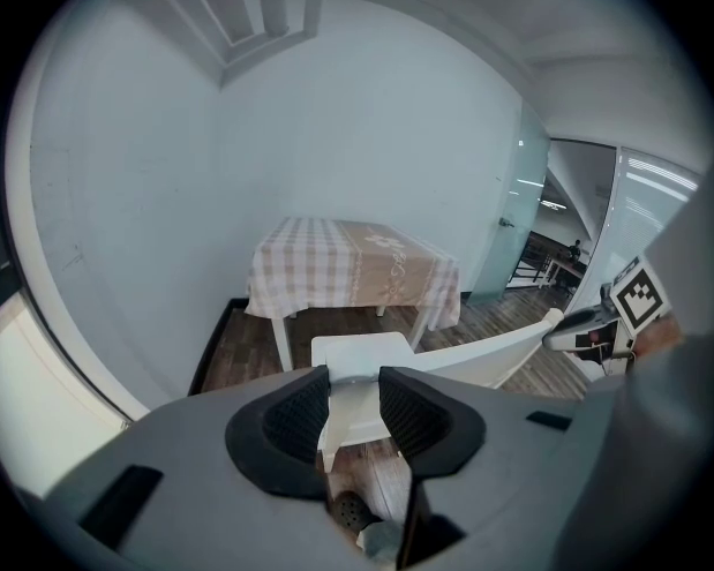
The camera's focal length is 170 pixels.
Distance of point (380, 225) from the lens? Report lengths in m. Somewhere near 1.099 metres.
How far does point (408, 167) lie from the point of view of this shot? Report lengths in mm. Roughly 1077 millimetres from the viewpoint.
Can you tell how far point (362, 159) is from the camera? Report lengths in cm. That's 98.6 centimetres.
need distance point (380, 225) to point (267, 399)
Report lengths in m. ~1.141 metres
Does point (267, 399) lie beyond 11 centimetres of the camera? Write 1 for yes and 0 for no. 0
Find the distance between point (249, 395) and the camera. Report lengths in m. Approximately 0.069 metres.
